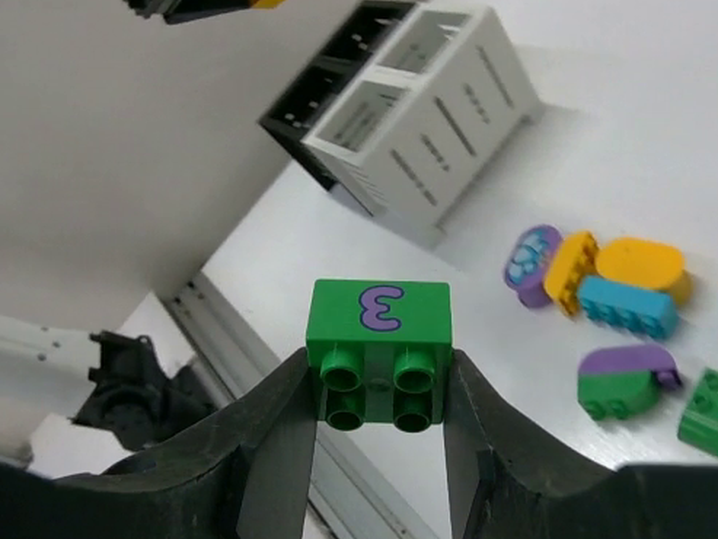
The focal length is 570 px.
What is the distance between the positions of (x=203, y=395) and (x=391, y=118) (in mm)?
374

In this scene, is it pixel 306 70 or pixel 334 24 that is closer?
pixel 306 70

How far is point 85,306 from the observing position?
2.633ft

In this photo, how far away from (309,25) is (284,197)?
25.2 cm

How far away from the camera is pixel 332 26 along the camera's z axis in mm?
843

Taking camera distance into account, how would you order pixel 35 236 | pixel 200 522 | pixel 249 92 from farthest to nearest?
pixel 249 92, pixel 35 236, pixel 200 522

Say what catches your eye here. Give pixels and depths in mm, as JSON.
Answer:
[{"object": "green lego", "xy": [379, 306], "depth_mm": 131}]

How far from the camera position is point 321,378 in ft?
0.415

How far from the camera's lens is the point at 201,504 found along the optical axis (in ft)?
0.210

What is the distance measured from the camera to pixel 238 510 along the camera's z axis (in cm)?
7.6

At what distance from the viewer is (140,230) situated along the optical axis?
805 millimetres

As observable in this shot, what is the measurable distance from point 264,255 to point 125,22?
12.66 inches

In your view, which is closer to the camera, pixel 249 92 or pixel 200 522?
pixel 200 522

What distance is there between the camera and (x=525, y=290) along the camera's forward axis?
444 mm

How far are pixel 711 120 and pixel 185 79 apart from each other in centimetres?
61.7

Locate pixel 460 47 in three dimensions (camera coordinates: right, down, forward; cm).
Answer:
(8.9, -19.3, 49.8)

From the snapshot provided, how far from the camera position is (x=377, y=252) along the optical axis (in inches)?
24.23

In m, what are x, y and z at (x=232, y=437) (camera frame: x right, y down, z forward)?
(-0.019, 0.026, 0.088)
